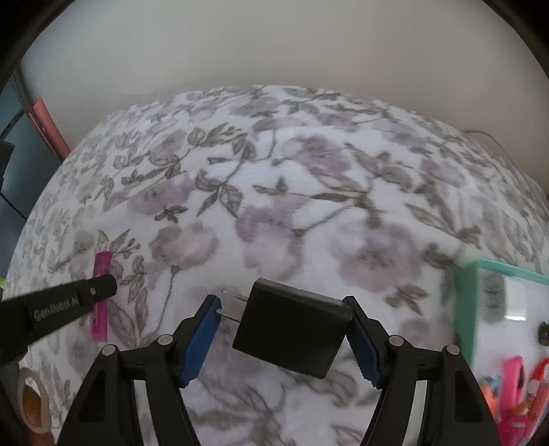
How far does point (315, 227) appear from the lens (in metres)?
0.156

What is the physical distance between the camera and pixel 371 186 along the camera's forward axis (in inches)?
6.81

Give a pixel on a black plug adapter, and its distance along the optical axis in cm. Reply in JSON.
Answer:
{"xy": [292, 329], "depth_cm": 9.3}

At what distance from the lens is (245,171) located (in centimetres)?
18.2

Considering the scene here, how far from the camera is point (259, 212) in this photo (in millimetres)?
168

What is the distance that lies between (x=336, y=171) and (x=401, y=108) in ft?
0.705

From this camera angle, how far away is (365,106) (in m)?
0.244

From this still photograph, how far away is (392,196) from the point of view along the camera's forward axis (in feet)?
0.545

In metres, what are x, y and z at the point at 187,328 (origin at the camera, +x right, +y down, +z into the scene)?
(-0.040, 0.038, 0.082)

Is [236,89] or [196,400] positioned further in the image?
[236,89]

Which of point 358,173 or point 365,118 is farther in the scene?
point 365,118

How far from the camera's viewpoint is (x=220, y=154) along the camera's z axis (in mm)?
209

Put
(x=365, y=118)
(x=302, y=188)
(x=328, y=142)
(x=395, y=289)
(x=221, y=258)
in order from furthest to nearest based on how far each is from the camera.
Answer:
(x=365, y=118), (x=328, y=142), (x=302, y=188), (x=221, y=258), (x=395, y=289)

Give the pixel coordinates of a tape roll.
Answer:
[33, 401]

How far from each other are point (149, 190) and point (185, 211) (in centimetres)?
4.9

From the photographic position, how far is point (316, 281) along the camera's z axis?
14.0cm

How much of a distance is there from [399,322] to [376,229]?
7.0 cm

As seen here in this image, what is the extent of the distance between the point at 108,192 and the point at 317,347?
303 millimetres

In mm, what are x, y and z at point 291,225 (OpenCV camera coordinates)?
(10, -13, 159)
